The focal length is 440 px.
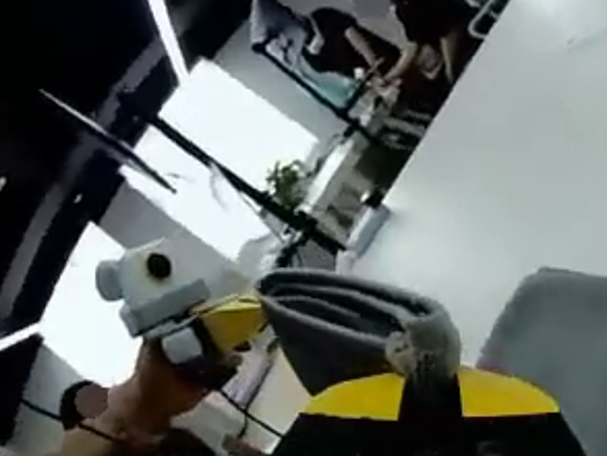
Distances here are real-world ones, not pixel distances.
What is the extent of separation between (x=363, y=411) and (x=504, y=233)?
0.356 meters

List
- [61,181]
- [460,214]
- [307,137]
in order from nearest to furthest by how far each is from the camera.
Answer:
[460,214], [61,181], [307,137]

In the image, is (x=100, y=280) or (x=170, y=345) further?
(x=100, y=280)

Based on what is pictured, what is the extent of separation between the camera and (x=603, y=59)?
371 millimetres

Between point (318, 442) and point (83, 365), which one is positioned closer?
point (318, 442)

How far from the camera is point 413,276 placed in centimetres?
54.8

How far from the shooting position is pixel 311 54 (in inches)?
84.39

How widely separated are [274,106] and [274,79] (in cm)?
32.9

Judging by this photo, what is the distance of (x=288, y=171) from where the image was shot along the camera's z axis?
3.510 metres

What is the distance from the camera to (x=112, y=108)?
4.269 m

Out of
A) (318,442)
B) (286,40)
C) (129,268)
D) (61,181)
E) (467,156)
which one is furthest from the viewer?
(61,181)

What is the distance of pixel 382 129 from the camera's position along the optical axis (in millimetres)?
2420

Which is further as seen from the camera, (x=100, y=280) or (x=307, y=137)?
(x=307, y=137)

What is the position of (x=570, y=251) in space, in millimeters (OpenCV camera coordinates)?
(196, 22, 283)

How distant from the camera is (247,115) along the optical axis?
16.036 ft

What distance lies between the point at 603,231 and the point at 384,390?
25.1 cm

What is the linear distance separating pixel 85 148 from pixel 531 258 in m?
4.746

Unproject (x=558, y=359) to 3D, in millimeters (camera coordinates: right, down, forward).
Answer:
(155, 89, 235)

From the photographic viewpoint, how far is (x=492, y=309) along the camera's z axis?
0.343 m

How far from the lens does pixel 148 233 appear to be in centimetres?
483.6

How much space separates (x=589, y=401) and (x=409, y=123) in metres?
2.364

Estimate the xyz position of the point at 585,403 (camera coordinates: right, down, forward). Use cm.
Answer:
(14.9, 10.6, 19.6)

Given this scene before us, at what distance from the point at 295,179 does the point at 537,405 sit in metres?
3.449
